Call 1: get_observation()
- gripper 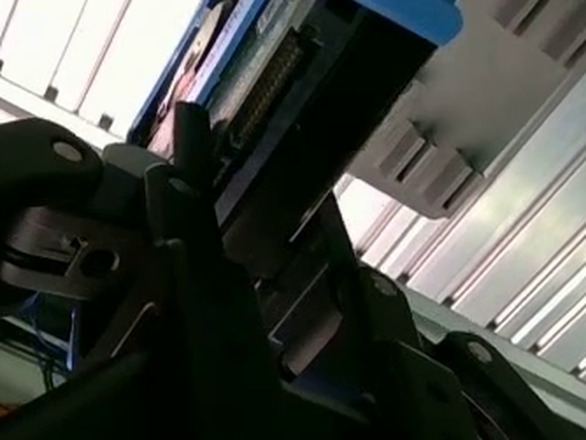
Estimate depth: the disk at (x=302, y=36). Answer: About 13 centimetres
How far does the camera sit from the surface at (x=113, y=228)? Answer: About 11 centimetres
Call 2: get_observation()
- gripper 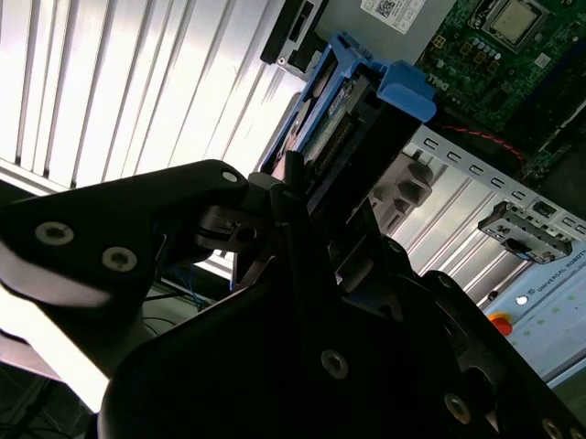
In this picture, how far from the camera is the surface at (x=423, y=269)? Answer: About 55 centimetres
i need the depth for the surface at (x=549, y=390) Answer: About 9 centimetres
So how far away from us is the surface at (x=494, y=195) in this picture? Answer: About 48 centimetres
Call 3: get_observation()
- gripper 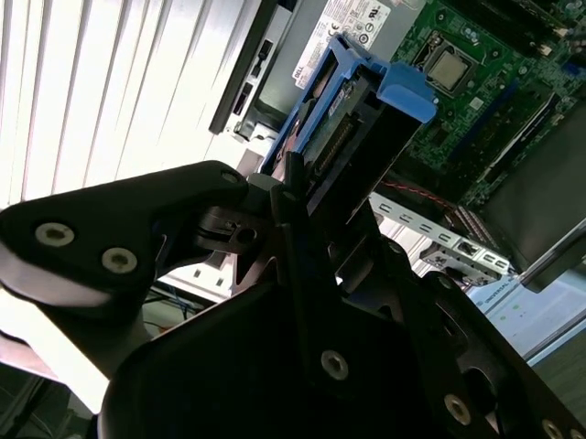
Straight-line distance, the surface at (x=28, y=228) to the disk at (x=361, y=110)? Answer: About 10 centimetres
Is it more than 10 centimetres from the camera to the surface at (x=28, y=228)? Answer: Nope
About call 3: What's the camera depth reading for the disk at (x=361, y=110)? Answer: About 12 centimetres
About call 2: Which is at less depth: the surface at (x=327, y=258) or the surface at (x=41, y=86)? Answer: The surface at (x=327, y=258)
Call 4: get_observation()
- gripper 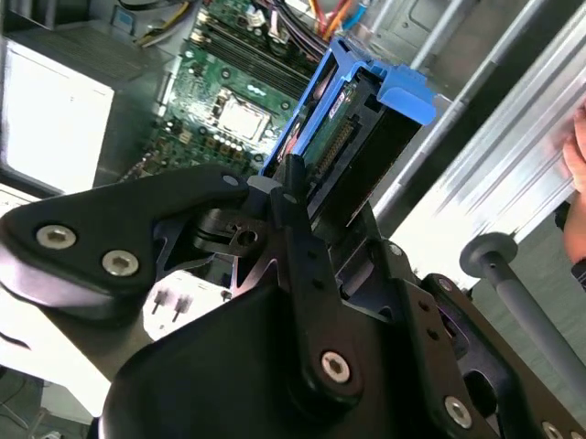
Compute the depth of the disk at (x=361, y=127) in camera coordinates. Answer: About 12 centimetres
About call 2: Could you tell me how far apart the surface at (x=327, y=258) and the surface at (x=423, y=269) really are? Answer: About 49 centimetres
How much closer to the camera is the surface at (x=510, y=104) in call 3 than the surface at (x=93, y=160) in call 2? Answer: 11 centimetres
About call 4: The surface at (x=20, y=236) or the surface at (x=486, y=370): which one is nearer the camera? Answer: The surface at (x=20, y=236)
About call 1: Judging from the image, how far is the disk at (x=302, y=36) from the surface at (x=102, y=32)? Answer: About 33 centimetres
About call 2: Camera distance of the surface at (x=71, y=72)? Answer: About 44 centimetres
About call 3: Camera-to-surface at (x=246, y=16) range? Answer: About 39 centimetres
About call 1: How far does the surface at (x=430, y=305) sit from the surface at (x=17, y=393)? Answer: About 119 centimetres
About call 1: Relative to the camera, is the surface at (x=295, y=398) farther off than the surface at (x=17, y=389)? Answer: Nope
